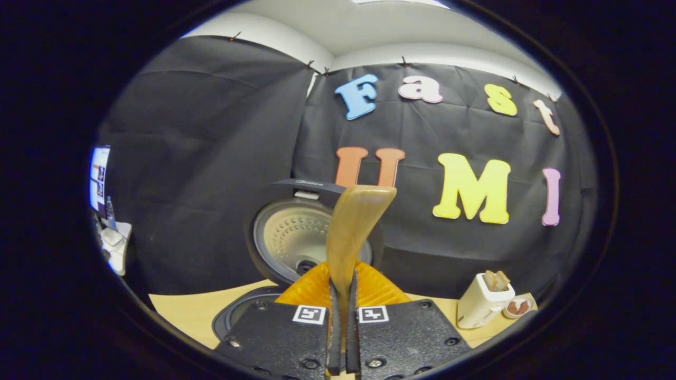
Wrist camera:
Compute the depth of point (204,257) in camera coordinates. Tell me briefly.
I'd estimate 639 millimeters.
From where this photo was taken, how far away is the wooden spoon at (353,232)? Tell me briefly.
Approximately 90 millimeters.
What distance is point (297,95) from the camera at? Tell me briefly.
Its depth is about 857 millimeters.
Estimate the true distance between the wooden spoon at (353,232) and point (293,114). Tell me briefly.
Estimated: 986 millimeters.
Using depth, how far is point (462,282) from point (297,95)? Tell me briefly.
approx 1401 millimeters
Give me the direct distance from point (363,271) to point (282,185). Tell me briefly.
About 135 millimeters.
